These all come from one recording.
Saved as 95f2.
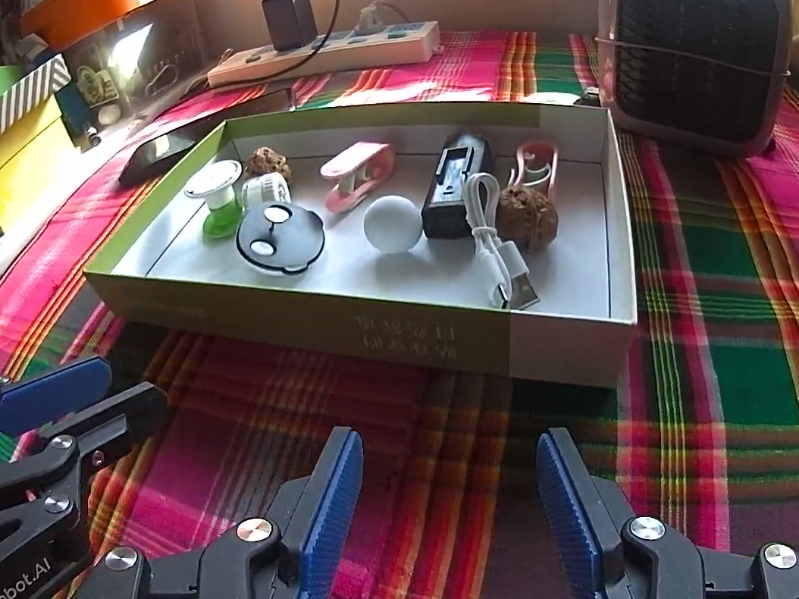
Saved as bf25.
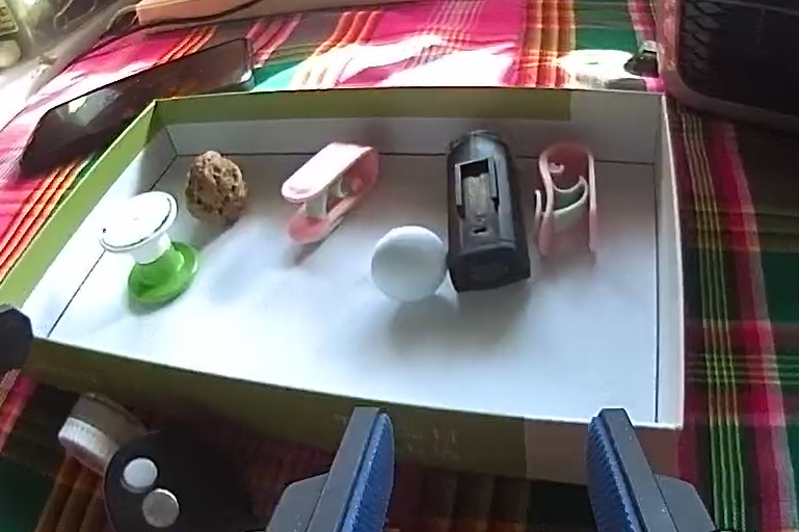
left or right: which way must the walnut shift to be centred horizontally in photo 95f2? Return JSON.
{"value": "left"}
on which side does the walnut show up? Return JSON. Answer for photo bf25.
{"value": "left"}
